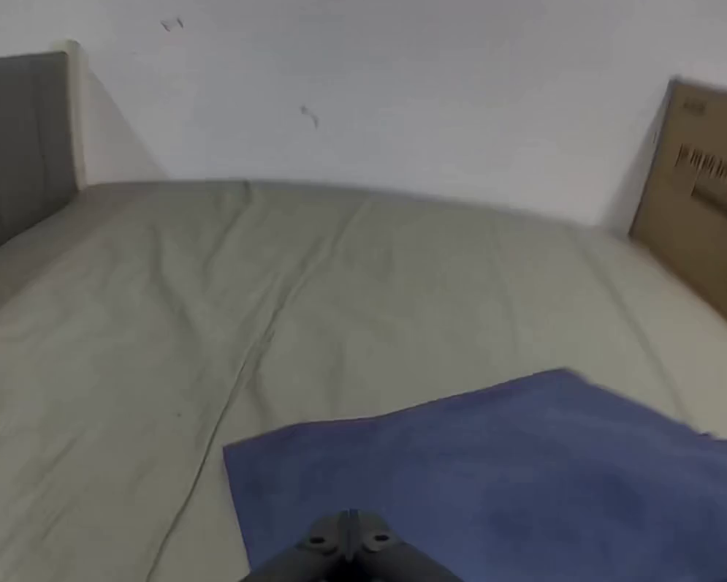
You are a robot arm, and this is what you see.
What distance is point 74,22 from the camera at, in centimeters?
Approximately 73.3 cm
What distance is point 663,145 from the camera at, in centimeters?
Approximately 93.1 cm
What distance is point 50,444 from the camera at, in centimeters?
Approximately 25.6 cm
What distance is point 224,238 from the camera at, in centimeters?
Approximately 63.3 cm
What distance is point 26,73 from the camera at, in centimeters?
Approximately 56.5 cm
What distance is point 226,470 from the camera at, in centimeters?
Approximately 26.7 cm
